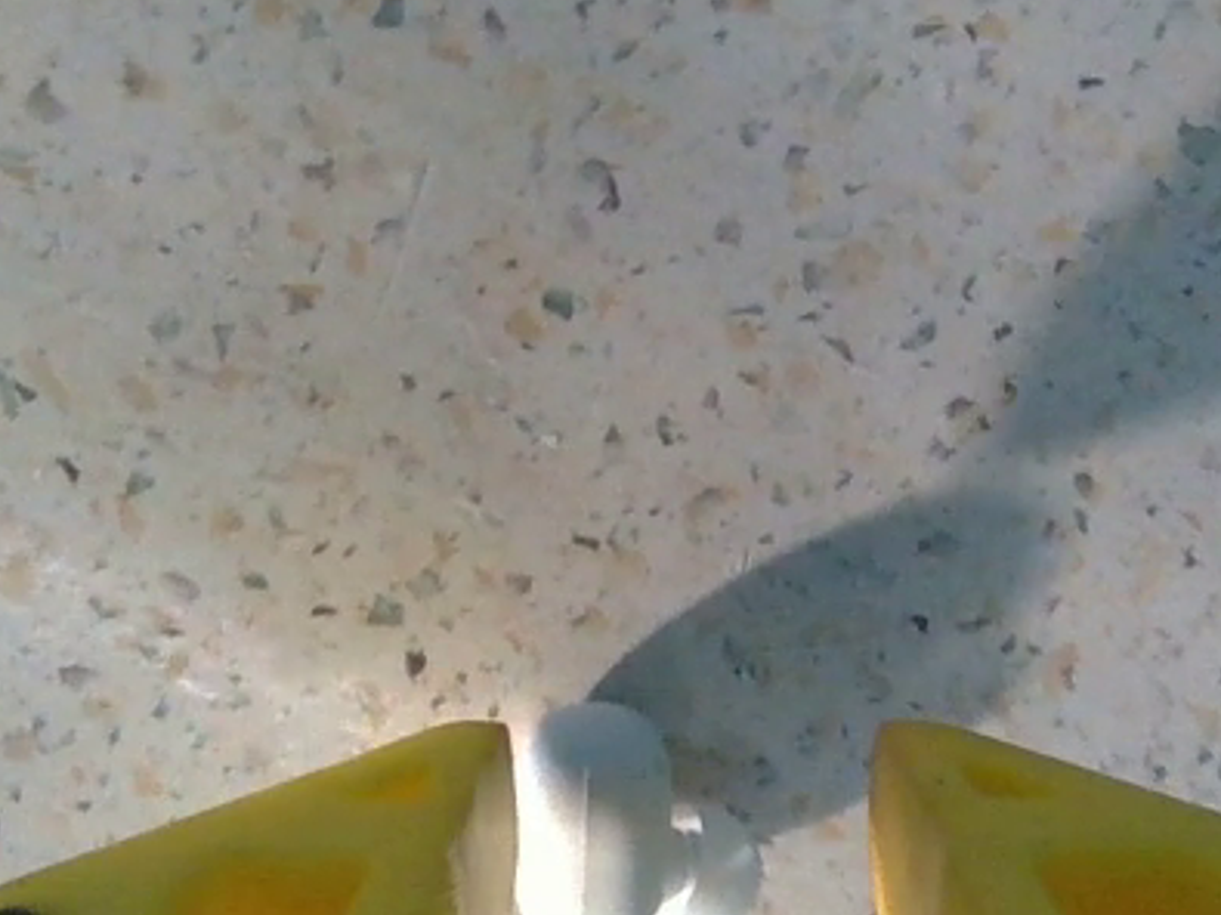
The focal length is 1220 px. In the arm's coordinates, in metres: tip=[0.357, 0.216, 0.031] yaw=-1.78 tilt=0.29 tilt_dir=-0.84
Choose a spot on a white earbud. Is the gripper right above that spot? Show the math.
White earbud: at (604, 826)
Spot straight below the gripper: (671, 713)
Offset right in the picture ≈ -0.006 m
Offset up in the picture ≈ -0.005 m
Picture right, in the arm's axes = (cos(yaw), sin(yaw)) = (cos(-1.78), sin(-1.78)) = (-0.208, -0.978)
Picture up, in the arm's axes = (-sin(yaw), cos(yaw)) = (0.978, -0.208)
Move = offset right · picture right + offset up · picture up = -0.006 · (-0.208, -0.978) + (-0.005) · (0.978, -0.208) = (-0.004, 0.007) m
Goal = tip + move = (0.357, 0.216) + (-0.004, 0.007) = (0.353, 0.223) m
Distance to move = √((-0.004)² + 0.007²) = 0.008 m
Lined up (within 0.02 m)? 0.008 < 0.02, so yes
